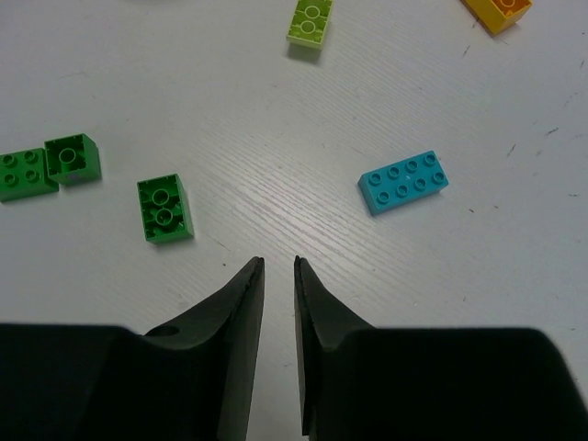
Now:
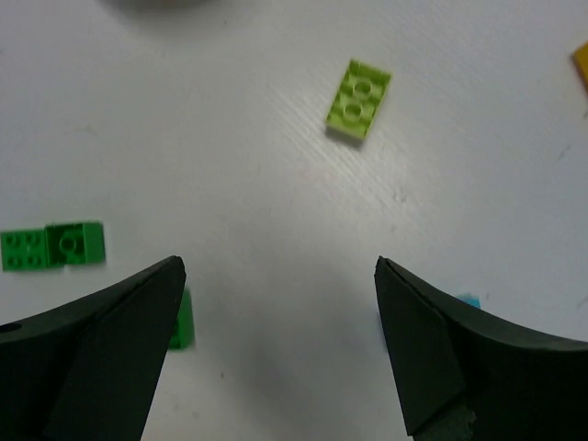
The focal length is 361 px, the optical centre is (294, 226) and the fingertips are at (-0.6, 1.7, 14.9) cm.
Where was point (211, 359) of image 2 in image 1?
[212, 252]
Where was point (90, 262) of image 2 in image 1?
[86, 181]
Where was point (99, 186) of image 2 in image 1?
[93, 115]
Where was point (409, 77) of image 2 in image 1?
[345, 13]
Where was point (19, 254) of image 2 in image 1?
[17, 171]
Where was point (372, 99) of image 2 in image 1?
[320, 18]
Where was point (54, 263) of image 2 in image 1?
[53, 174]
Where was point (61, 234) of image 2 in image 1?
[60, 149]
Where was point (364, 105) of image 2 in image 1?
[315, 22]
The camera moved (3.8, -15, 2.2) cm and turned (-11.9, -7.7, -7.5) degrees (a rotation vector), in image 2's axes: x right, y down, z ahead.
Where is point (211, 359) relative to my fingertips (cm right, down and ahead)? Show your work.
Same point in image 1: (212, 252)
Lens distortion: small
Corrected for the turn = (212, 252) rotated by (11.9, 7.7, 7.5) degrees = (264, 169)
Parallax in y = 169 - 359 = -190 px
Pixels from centre = 169 - 226 = -57 px
Depth = (focal length · move down - pixels from centre · move ahead) / parallax = (361 · (-15) - (-57) · 2.2) / (-190) = (-5415 - (-125.4)) / (-190) = -5289.6 / (-190) = 27.8 cm
Right of the camera = (x - centre x) · depth / focal length = (211 - 294) · 27.8 / 361 = -6.4 cm
Down from the camera = (y - centre y) · depth / focal length = (359 - 226) · 27.8 / 361 = 10.2 cm
Offset = (right, down, depth) - fingertips = (-6.4, 10.2, 27.8) - (-0.6, 1.7, 14.9) = (-5.8, 8.5, 12.9) cm
Between the fingers? no
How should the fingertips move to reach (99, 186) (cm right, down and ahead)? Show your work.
Same point in image 1: (93, 115)
Lens distortion: small
Corrected for the turn = (93, 115) rotated by (11.9, 7.7, 7.5) degrees = (158, 12)
Parallax in y = 12 - 186 = -174 px
Pixels from centre = 12 - 226 = -214 px
Depth = (focal length · move down - pixels from centre · move ahead) / parallax = (361 · (-15) - (-214) · 2.2) / (-174) = (-5415 - (-470.8)) / (-174) = -4944.2 / (-174) = 28.4 cm
Right of the camera ≈ -15.5 cm
Down from the camera ≈ -3.2 cm
Offset = (right, down, depth) - fingertips = (-15.5, -3.2, 28.4) - (-0.6, 1.7, 14.9) = (-14.9, -4.9, 13.5) cm
Between the fingers? no
